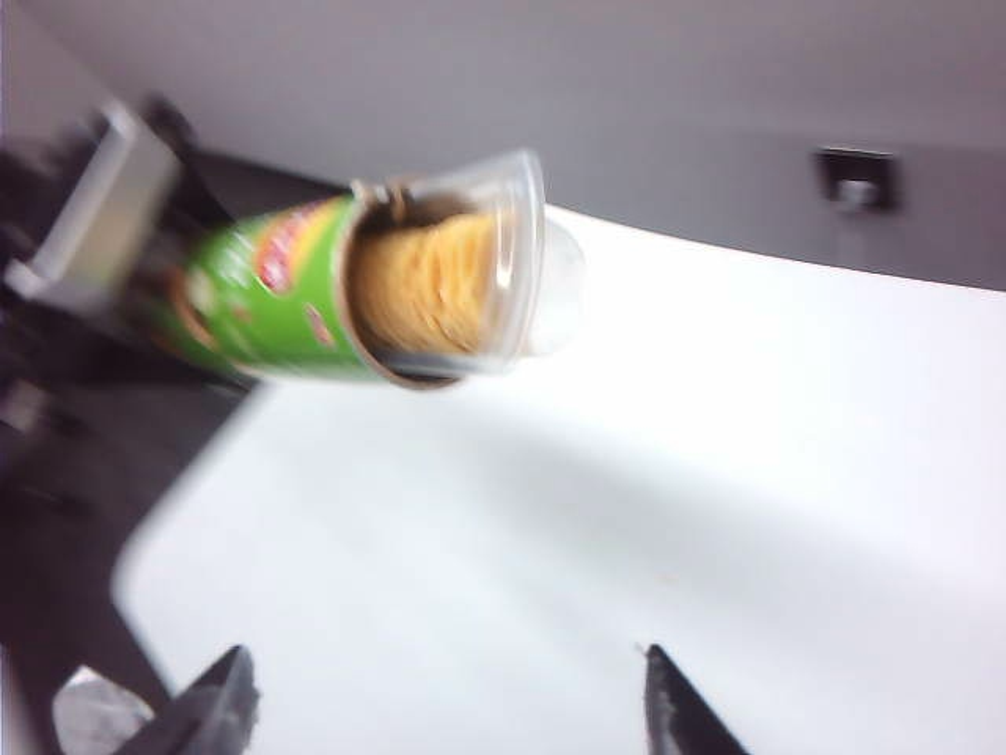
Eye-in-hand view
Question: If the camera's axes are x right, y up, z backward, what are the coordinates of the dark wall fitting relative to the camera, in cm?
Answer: (41.8, 24.0, -87.0)

